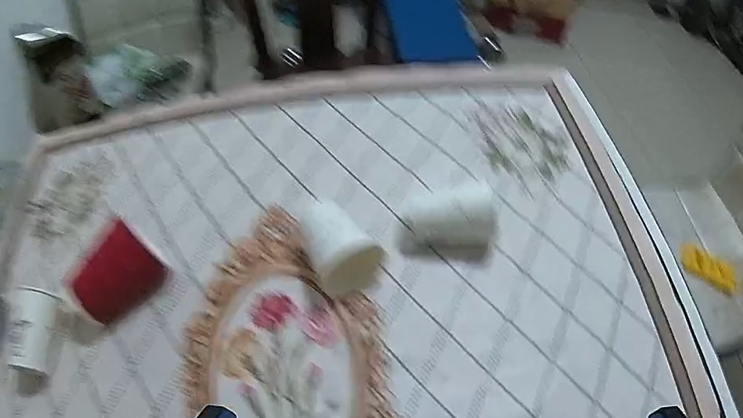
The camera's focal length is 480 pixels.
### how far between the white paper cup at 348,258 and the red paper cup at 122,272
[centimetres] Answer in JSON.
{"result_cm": 24.7}

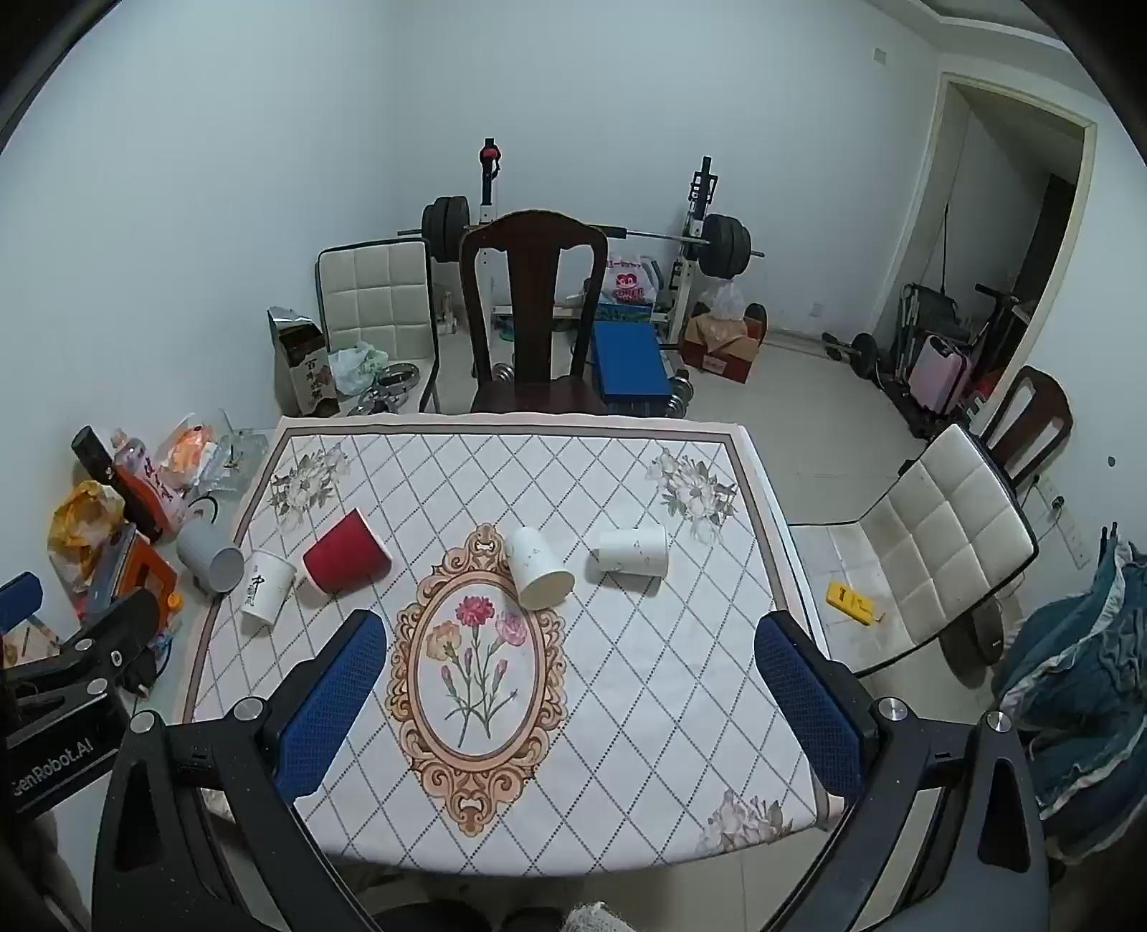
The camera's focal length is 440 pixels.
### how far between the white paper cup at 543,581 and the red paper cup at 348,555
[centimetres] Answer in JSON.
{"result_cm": 25.5}

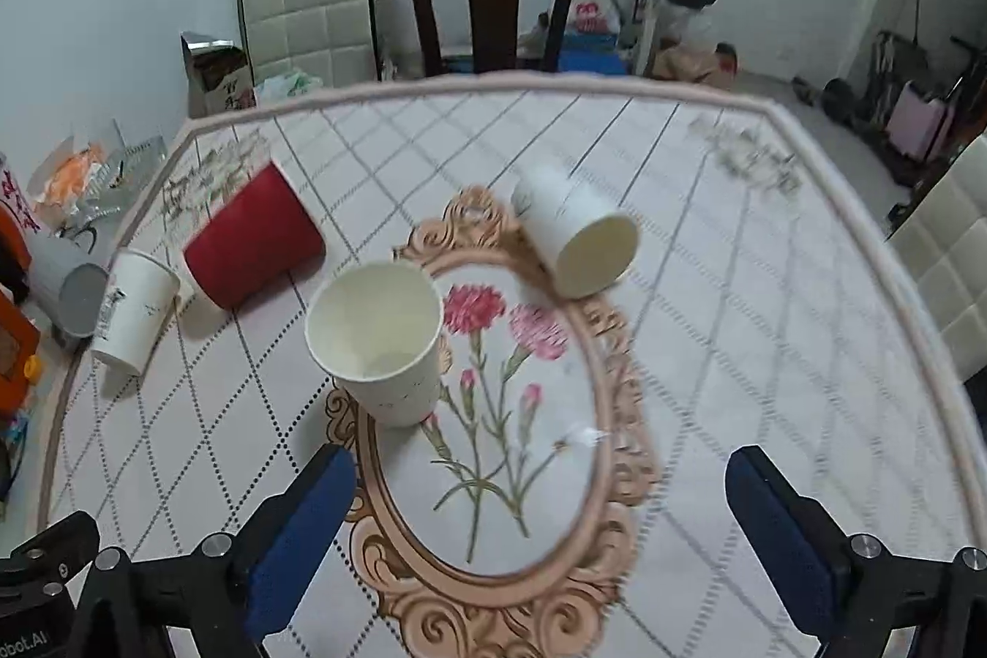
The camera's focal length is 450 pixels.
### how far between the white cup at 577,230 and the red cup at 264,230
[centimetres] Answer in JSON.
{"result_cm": 23.1}

